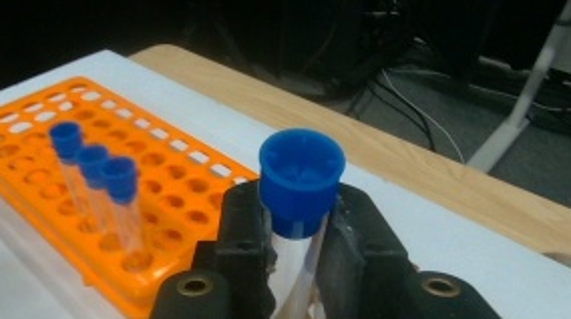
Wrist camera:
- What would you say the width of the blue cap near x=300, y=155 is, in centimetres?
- 1.2 cm.
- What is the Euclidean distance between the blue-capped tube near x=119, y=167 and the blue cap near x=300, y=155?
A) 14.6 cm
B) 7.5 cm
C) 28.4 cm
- A
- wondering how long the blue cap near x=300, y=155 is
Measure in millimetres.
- 19 mm.
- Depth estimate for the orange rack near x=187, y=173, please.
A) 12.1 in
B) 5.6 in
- A
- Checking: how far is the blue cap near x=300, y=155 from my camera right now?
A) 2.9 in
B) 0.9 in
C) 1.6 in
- A
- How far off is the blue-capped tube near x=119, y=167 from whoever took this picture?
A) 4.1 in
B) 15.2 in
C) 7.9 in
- C
